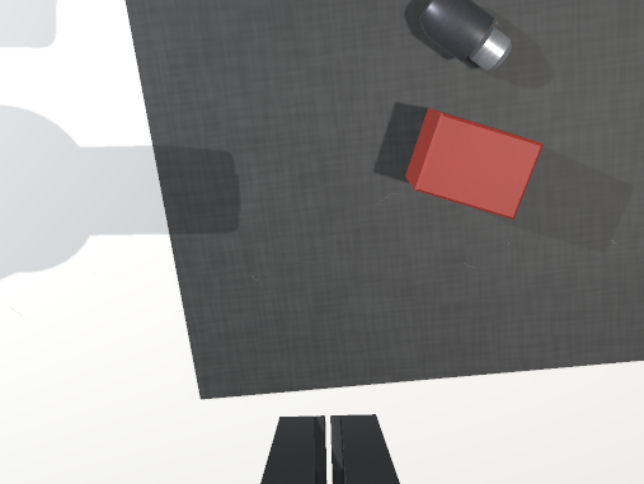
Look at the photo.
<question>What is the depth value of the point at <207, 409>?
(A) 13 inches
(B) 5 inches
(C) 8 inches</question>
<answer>A</answer>
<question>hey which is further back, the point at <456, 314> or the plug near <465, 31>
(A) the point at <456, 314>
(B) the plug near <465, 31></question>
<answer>A</answer>
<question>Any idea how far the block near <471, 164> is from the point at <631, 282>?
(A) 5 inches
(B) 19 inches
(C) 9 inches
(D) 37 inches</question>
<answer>A</answer>
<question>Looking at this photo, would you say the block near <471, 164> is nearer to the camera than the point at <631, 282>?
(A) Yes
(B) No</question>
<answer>A</answer>
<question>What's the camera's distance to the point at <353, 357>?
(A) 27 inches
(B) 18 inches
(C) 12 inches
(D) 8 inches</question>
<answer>C</answer>
